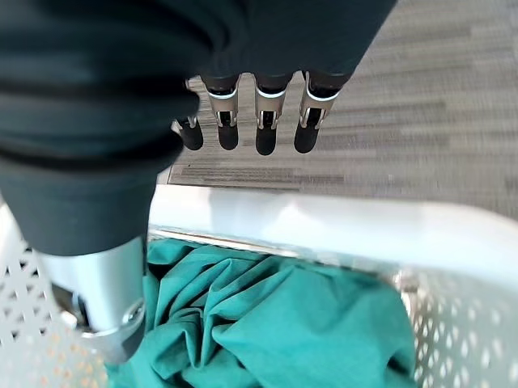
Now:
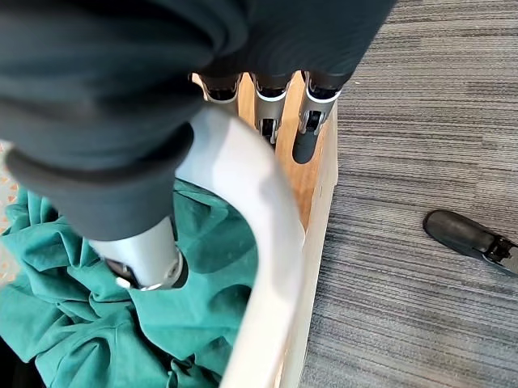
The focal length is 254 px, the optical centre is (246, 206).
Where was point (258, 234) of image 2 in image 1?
moved
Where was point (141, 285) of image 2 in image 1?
on the gripper
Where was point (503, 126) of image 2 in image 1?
out of view
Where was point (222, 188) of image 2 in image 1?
moved
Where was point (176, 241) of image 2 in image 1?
on the gripper
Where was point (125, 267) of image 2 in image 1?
on the gripper
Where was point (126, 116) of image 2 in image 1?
on the gripper
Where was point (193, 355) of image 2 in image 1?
out of view
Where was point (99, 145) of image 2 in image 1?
on the gripper
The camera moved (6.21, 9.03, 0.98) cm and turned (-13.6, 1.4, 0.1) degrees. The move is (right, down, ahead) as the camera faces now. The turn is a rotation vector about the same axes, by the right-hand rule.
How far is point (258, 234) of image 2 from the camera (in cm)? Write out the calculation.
In image 1: it moved, so can't triangulate
Estimated depth ≈ 6.9 cm
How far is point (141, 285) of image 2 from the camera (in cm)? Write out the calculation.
In image 1: it moves with the camera, so can't triangulate
Estimated depth ≈ 7.0 cm
